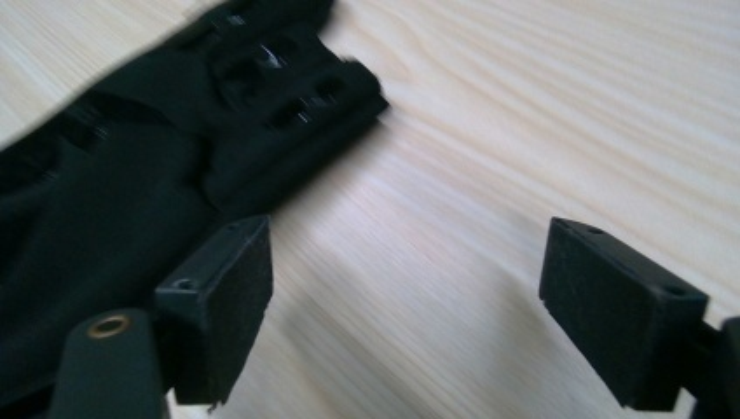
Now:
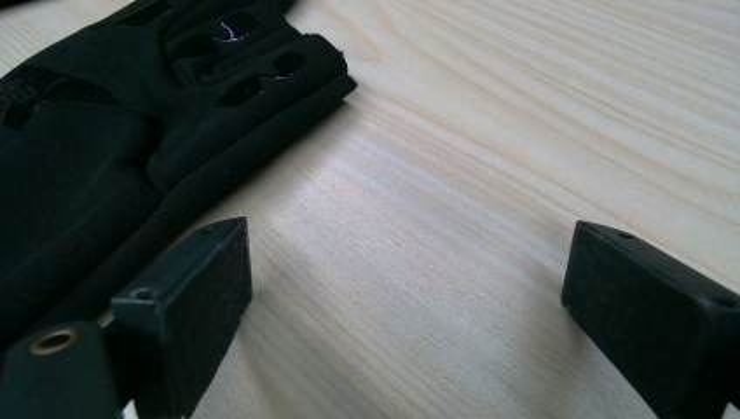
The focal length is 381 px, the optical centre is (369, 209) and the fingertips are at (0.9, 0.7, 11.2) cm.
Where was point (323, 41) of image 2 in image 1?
[361, 66]
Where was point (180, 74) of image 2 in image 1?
[227, 96]
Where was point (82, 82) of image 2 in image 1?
[140, 105]
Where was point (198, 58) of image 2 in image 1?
[243, 81]
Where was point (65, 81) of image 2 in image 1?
[125, 103]
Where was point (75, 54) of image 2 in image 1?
[134, 79]
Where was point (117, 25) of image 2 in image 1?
[170, 51]
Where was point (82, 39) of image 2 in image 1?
[140, 65]
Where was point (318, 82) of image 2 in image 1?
[354, 104]
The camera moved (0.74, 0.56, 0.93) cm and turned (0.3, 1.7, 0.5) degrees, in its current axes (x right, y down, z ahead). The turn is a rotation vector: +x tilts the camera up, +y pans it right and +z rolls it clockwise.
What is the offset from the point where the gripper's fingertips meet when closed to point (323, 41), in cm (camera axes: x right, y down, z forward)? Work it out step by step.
In image 1: (361, 66)
Lens distortion: small
With the camera's turn undone = (361, 66) rotated by (-0.3, -1.7, -0.5) degrees = (348, 68)
Parallax in y = 68 - 41 = 27 px
Pixels from centre = 68 - 209 = -141 px
Depth = (focal length * move down - pixels from centre * move ahead) / parallax = (381 * 0.56 - (-141) * 0.93) / 27 = (213.36 - (-131.13)) / 27 = 344.49 / 27 = 12.8 cm
Right of the camera = (x - centre x) * depth / focal length = (323 - 369) * 12.8 / 381 = -1.5 cm
Down from the camera = (y - centre y) * depth / focal length = (41 - 209) * 12.8 / 381 = -5.6 cm
Offset = (right, down, depth) - fingertips = (-1.5, -5.6, 12.8) - (0.9, 0.7, 11.2) = (-2.4, -6.3, 1.6) cm
Between the fingers? no
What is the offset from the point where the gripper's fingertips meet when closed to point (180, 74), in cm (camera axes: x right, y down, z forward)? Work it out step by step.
In image 1: (227, 96)
Lens distortion: small
With the camera's turn undone = (227, 96) rotated by (-0.3, -1.7, -0.5) degrees = (213, 98)
Parallax in x = 213 - 180 = 33 px
Pixels from centre = 213 - 369 = -156 px
Depth = (focal length * move right - pixels from centre * move ahead) / parallax = (381 * 0.74 - (-156) * 0.93) / 33 = (281.94 - (-145.08)) / 33 = 427.02 / 33 = 12.9 cm
Right of the camera = (x - centre x) * depth / focal length = (180 - 369) * 12.9 / 381 = -6.4 cm
Down from the camera = (y - centre y) * depth / focal length = (74 - 209) * 12.9 / 381 = -4.6 cm
Offset = (right, down, depth) - fingertips = (-6.4, -4.6, 12.9) - (0.9, 0.7, 11.2) = (-7.3, -5.3, 1.7) cm
Between the fingers? no
